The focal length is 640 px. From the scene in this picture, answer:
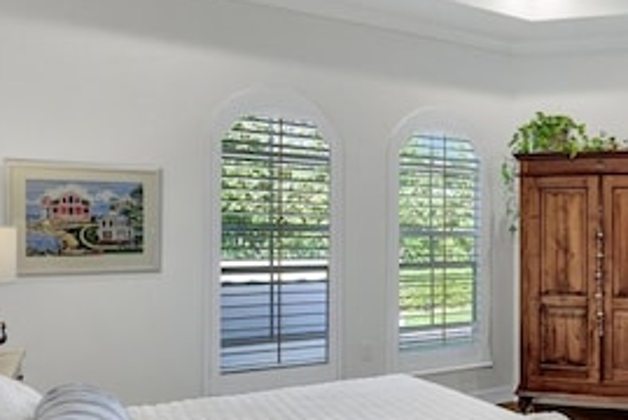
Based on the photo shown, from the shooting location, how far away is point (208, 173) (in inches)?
165

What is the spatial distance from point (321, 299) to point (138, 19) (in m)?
2.02

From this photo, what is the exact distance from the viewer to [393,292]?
459 cm

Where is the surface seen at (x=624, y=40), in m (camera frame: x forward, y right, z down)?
(4.68, 2.42, -1.32)

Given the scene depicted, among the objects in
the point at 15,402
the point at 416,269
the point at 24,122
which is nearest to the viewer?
the point at 15,402

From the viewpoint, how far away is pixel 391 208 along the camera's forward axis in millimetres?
4622

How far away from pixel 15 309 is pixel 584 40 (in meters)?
4.23

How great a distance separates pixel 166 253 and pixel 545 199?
2512mm

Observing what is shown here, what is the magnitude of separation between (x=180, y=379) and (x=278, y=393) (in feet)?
5.12

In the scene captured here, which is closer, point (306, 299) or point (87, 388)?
point (87, 388)

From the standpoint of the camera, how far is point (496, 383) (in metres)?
4.85

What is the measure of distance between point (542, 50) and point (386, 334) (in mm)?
2587

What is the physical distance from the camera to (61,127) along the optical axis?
13.0 ft

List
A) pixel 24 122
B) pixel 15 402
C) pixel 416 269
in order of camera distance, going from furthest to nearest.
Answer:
pixel 416 269 > pixel 24 122 > pixel 15 402

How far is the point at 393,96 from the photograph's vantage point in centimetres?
470

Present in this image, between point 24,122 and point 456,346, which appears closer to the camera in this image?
point 24,122

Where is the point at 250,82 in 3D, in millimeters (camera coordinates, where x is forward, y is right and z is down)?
(4353, -345, -800)

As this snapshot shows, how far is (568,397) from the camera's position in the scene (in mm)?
4193

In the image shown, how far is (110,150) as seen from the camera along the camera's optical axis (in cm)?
404

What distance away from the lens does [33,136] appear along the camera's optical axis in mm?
3924

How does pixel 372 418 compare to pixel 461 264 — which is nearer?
pixel 372 418

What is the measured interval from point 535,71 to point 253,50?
2.24 m

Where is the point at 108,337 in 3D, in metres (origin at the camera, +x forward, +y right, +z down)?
(3.98, -1.10, 0.74)
